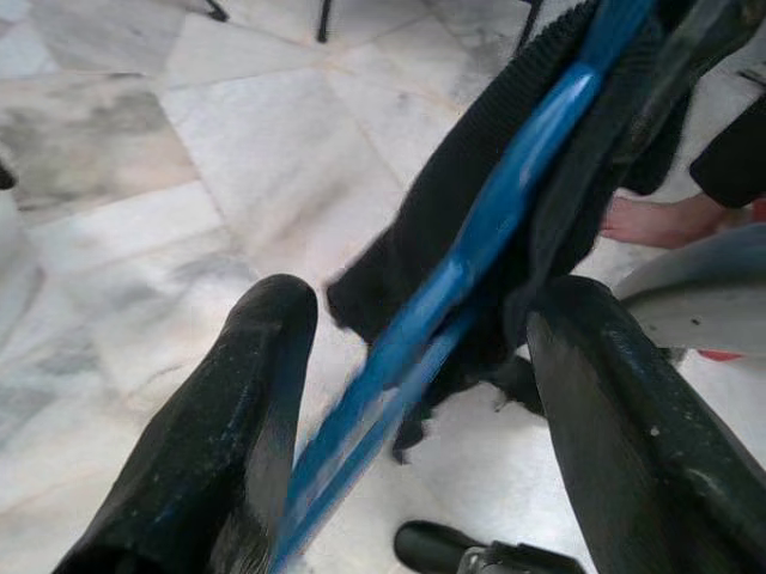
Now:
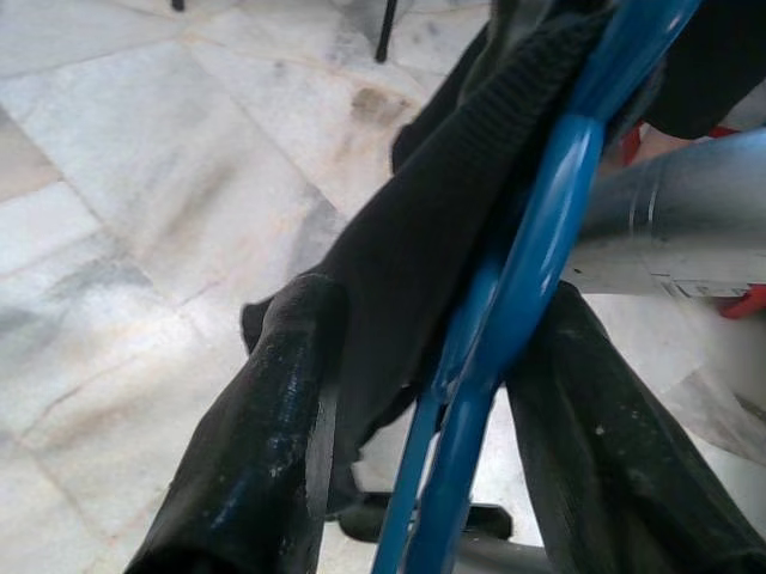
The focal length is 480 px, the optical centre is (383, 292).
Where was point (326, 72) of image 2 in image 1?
[446, 107]
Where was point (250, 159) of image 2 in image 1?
[363, 180]
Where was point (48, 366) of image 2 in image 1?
[159, 340]
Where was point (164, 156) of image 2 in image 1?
[287, 168]
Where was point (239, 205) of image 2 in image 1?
[347, 220]
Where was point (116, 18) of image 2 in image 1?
[268, 45]
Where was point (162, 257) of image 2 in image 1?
[270, 258]
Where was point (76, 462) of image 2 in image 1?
hidden
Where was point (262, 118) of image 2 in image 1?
[380, 144]
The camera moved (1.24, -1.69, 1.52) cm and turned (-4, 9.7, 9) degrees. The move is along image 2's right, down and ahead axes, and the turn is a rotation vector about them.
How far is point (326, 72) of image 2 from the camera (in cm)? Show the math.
Match in image 1: (446, 107)
Lens distortion: small
Corrected for the turn = (446, 107) rotated by (4, -9.7, -9) degrees = (332, 67)
Disparity in x = 332 - 326 = 6 px, too small to triangulate
Estimated depth ≈ 92.7 cm
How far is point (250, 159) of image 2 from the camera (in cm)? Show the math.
Match in image 1: (363, 180)
Lens distortion: small
Corrected for the turn = (363, 180) rotated by (4, -9.7, -9) degrees = (258, 152)
Disparity in x = 258 - 250 = 8 px, too small to triangulate
Estimated depth ≈ 84.9 cm
